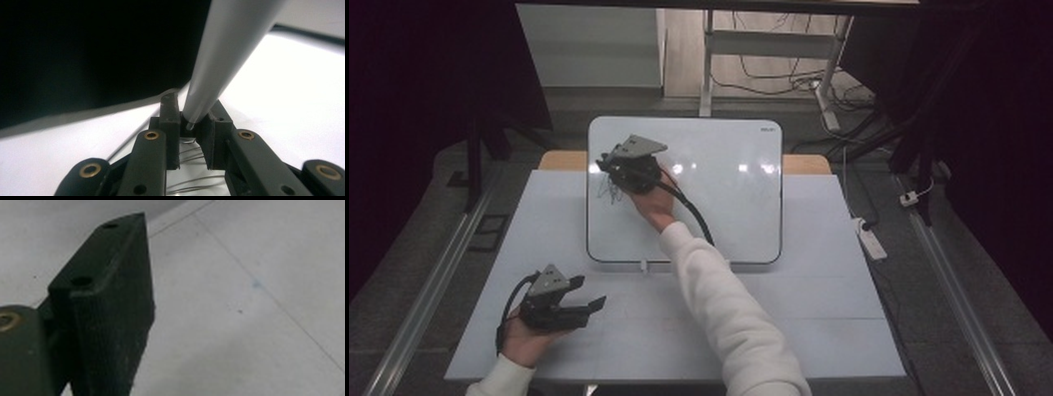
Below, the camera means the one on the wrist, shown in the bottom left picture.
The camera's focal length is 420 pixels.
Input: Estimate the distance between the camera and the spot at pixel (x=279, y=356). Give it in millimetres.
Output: 140 mm.
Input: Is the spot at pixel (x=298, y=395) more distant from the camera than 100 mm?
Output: Yes.
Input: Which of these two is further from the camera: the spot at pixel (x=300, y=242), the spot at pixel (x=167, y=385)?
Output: The spot at pixel (x=300, y=242).
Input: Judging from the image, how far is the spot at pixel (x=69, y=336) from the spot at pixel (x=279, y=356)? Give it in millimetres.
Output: 80 mm.
